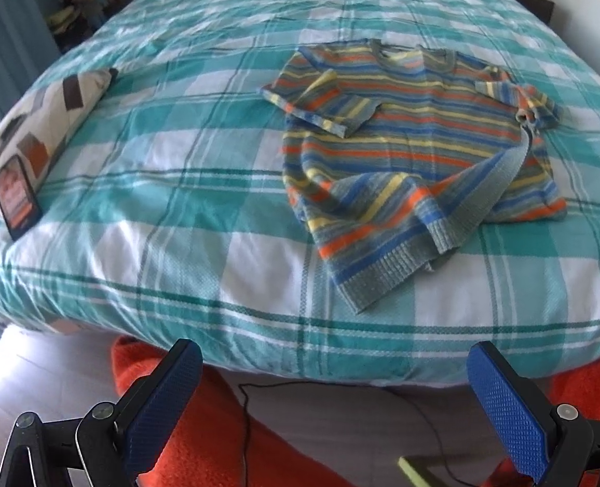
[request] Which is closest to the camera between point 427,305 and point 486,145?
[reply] Point 427,305 is closer.
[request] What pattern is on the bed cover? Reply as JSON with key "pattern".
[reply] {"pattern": "plaid"}
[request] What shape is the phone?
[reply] Rectangular with rounded corners
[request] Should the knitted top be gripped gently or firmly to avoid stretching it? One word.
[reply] Gently
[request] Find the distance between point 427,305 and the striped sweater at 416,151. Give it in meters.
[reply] It comes to 0.191 m.
